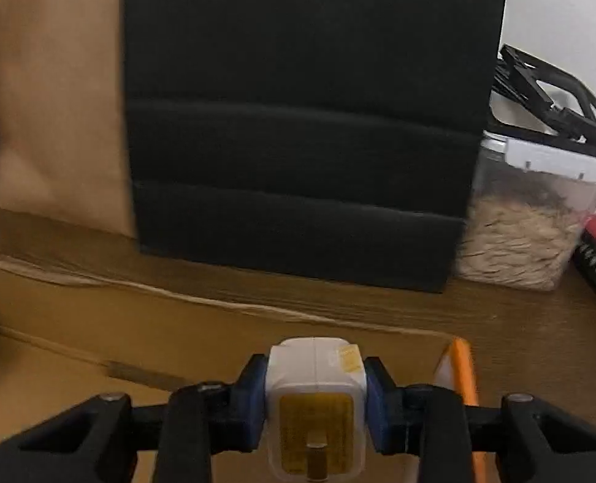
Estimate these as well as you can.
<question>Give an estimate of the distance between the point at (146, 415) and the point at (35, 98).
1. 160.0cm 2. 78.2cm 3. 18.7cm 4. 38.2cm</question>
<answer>4. 38.2cm</answer>
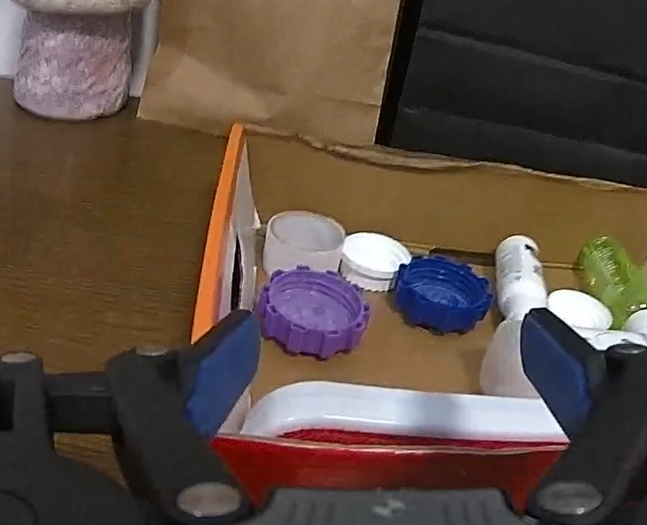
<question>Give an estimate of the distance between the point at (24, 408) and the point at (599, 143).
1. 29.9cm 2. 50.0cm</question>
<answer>2. 50.0cm</answer>
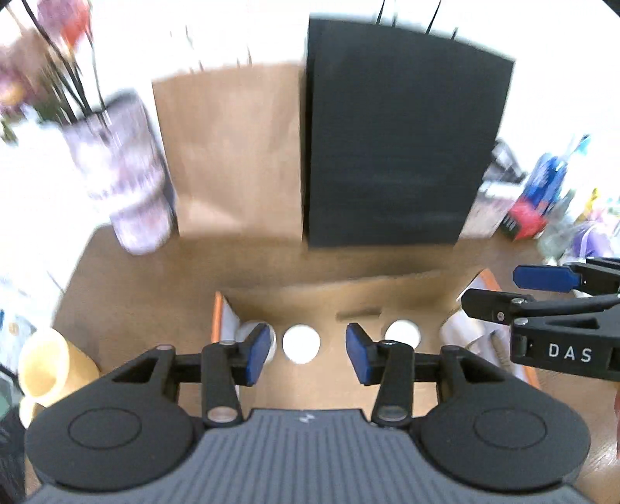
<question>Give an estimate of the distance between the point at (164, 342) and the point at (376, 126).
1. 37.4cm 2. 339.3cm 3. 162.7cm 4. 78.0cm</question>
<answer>1. 37.4cm</answer>
